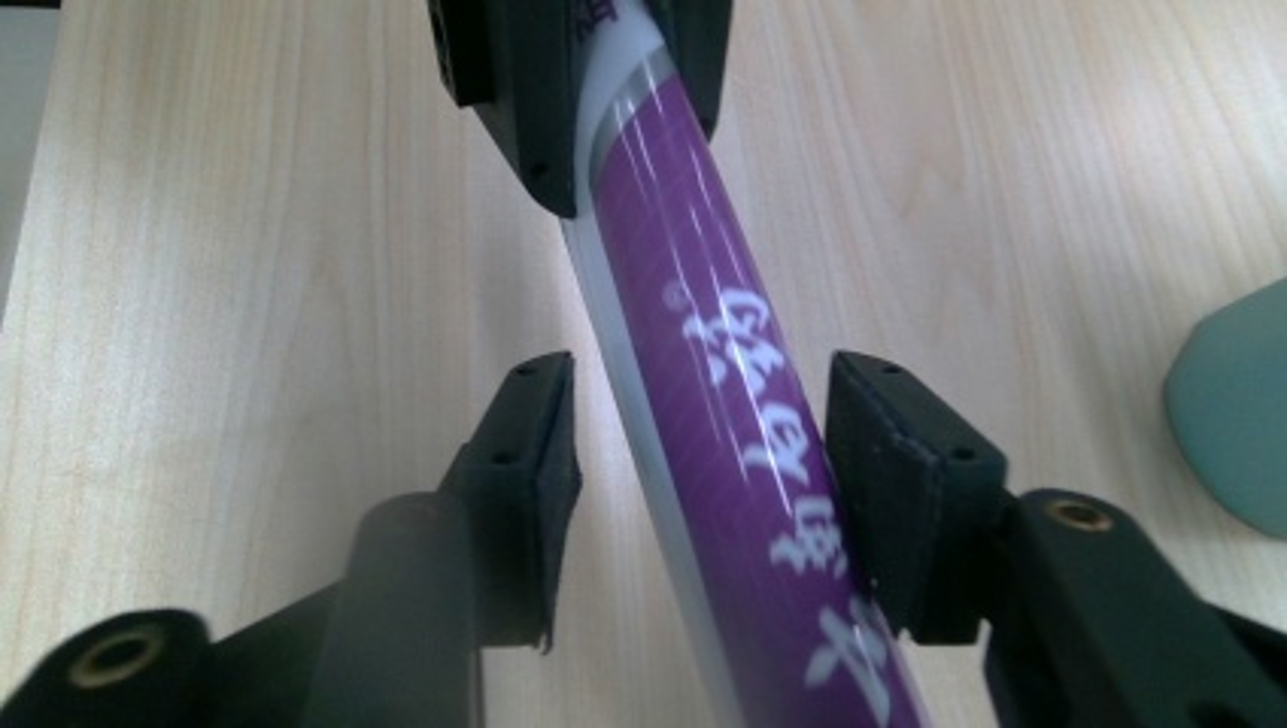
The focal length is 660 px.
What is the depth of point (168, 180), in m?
0.17
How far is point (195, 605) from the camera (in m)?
0.14
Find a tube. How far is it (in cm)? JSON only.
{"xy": [796, 650], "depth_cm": 7.8}
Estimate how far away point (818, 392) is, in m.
0.18
